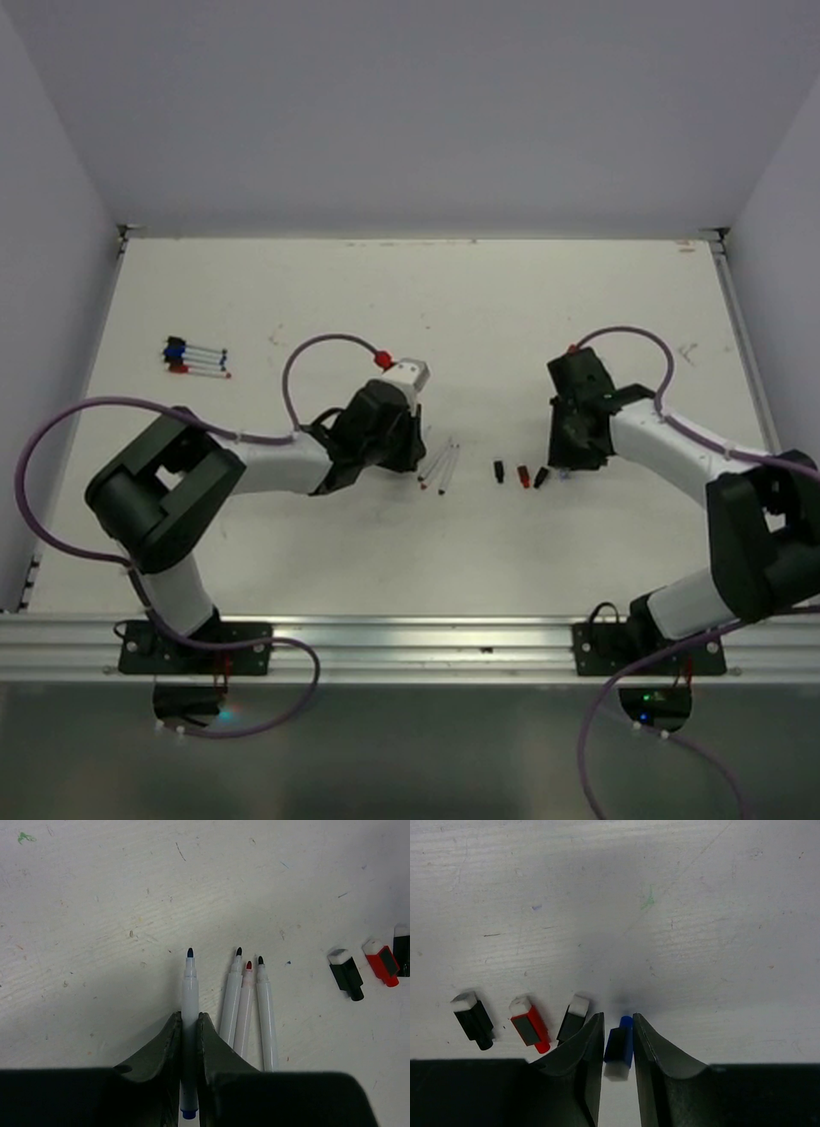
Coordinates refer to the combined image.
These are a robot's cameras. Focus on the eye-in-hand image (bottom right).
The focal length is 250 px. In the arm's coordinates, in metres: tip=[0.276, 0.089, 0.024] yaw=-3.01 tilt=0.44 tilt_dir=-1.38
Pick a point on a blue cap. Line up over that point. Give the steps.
Blue cap: pixel (626, 1022)
Going straight down, the gripper lands at: (618, 995)
Offset right in the image ≈ 0.005 m
Offset up in the image ≈ -0.015 m
Image right, in the arm's axes = (cos(yaw), sin(yaw)) = (cos(-3.01), sin(-3.01)) = (-0.991, -0.131)
Image up, in the arm's axes = (-sin(yaw), cos(yaw)) = (0.131, -0.991)
Move = offset right × image right + offset up × image up = 0.005 × (-0.991, -0.131) + (-0.015) × (0.131, -0.991) = (-0.007, 0.014) m
Goal = tip + move = (0.276, 0.089) + (-0.007, 0.014) = (0.269, 0.103) m
Distance to move = √((-0.007)² + 0.014²) = 0.016 m
Lined up to begin with (within 0.02 m)? 0.016 < 0.02, so yes
